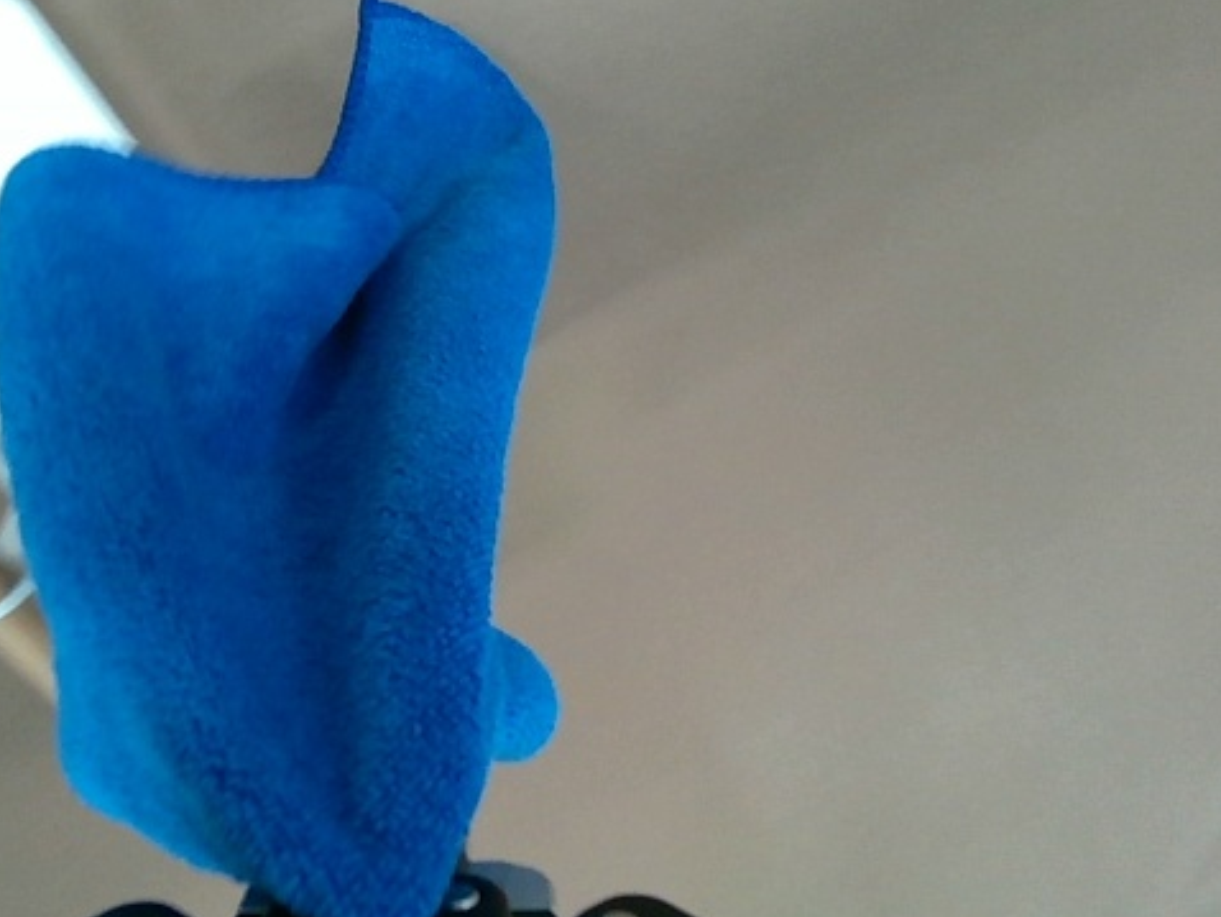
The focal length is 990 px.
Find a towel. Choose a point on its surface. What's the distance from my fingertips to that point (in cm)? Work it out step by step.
Where the fingertips would meet: pixel (415, 819), depth ≈ 16.4 cm
Towel: pixel (269, 484), depth ≈ 15.0 cm
Forward = object depth - fingertip depth = 15.0 - 16.4 = -1.4 cm
Right of the fingertips ≈ -2.1 cm
Down from the fingertips ≈ -5.6 cm
Distance = √(forward² + right² + down²) = √((-1.4)² + (-2.1)² + (-5.6)²) = 6.1 cm
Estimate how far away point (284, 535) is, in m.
0.143
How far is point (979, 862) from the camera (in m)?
0.531
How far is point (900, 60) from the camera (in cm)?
36.2
